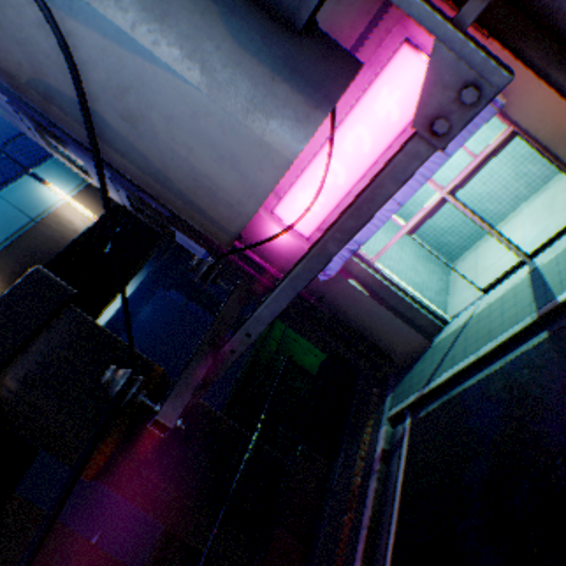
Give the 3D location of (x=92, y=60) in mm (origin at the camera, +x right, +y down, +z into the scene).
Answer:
(-560, -644, 1640)

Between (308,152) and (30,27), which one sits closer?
(30,27)

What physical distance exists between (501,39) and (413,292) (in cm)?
1245

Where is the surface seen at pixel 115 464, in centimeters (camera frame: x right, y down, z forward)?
(-399, 432, 1286)

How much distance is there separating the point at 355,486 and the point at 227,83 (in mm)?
12143

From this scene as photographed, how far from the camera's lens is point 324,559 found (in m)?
11.6

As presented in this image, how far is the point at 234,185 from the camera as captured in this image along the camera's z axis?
1732 mm

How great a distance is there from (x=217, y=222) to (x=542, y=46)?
1.11m

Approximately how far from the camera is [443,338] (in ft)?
45.0

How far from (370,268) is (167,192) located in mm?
12174

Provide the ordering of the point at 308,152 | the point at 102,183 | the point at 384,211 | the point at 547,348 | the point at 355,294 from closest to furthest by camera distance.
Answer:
1. the point at 102,183
2. the point at 547,348
3. the point at 384,211
4. the point at 308,152
5. the point at 355,294

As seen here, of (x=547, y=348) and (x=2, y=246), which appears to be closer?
(x=547, y=348)

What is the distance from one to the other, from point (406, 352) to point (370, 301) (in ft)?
5.70

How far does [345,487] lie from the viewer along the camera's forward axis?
12880mm

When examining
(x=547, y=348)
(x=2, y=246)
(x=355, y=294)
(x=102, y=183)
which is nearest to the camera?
(x=102, y=183)

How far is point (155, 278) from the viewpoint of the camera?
46516 mm

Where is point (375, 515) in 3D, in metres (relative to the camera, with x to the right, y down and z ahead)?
(1.84, 4.74, 11.32)

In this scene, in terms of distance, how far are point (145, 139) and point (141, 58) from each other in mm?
229

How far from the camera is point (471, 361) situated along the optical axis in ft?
39.1

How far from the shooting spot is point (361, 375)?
54.8 feet

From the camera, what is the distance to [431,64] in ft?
5.72

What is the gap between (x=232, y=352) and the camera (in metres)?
2.63
